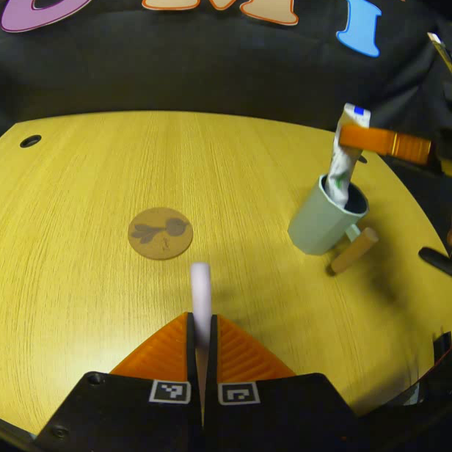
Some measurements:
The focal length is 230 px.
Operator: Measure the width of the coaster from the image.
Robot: 3.1 inches.
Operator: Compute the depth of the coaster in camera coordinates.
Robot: 11.2 inches.
